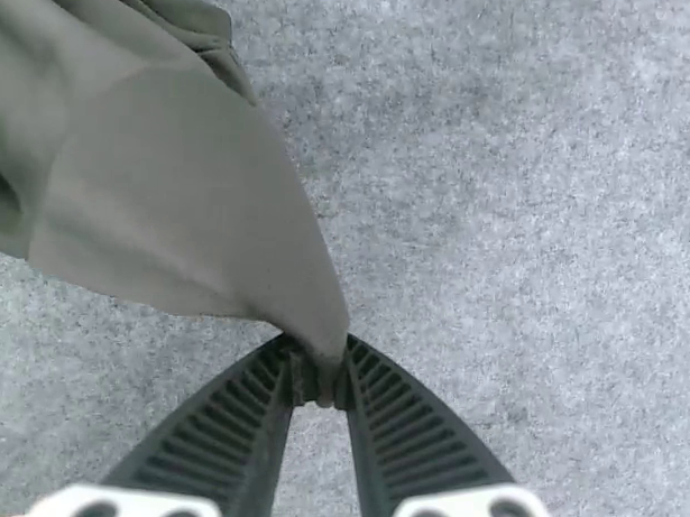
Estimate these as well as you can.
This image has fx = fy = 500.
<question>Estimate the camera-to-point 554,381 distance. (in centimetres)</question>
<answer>31 centimeters</answer>
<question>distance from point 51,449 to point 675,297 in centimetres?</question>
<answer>37 centimeters</answer>
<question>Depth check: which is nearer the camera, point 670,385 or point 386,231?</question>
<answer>point 386,231</answer>
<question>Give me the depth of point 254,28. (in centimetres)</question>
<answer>25 centimeters</answer>
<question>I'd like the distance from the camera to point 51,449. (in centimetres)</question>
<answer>26 centimeters</answer>
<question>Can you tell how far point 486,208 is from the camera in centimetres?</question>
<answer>28 centimeters</answer>
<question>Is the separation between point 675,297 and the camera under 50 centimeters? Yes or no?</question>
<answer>yes</answer>
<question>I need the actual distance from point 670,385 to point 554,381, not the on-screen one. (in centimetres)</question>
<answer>8 centimeters</answer>
